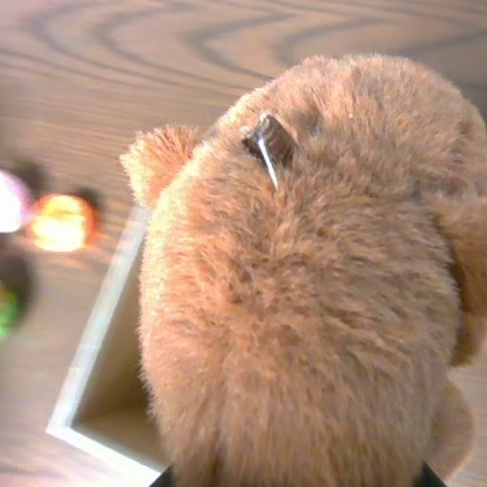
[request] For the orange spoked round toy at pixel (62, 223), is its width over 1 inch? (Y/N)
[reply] Y.
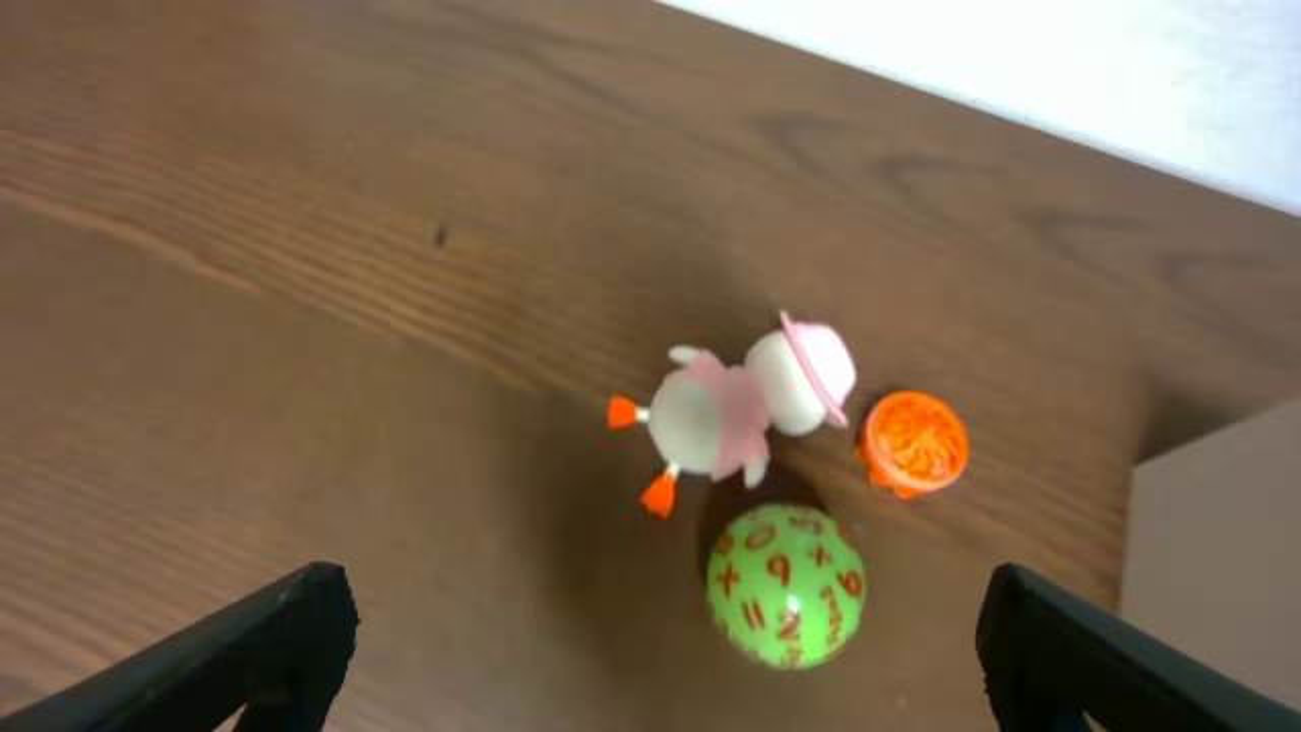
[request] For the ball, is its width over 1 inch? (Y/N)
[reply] Y.
